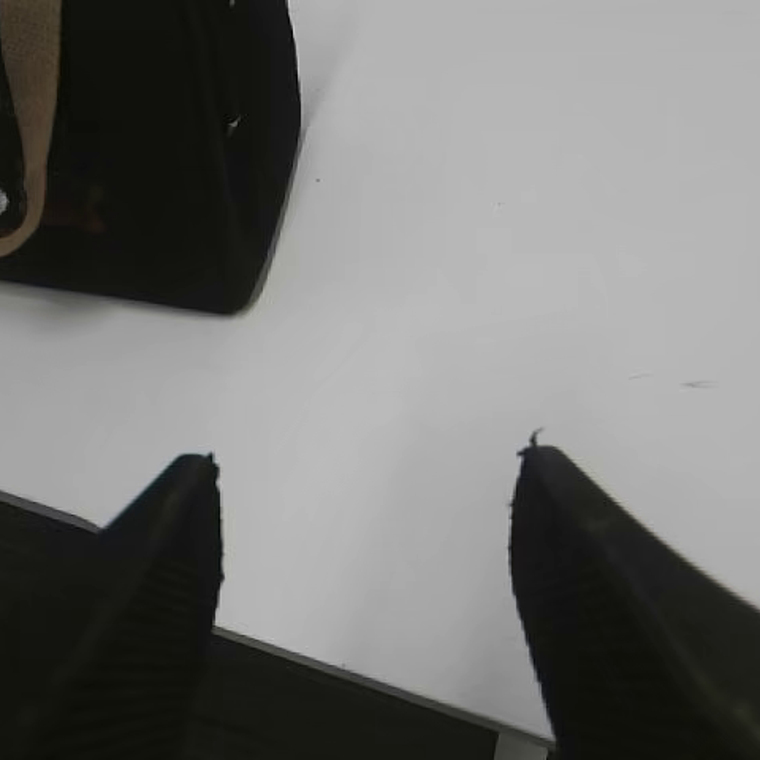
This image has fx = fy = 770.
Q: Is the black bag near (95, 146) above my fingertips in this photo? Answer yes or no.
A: yes
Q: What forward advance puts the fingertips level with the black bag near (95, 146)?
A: 23.0 cm
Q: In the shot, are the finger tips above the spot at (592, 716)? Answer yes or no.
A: yes
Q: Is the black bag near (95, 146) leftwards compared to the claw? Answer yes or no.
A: yes
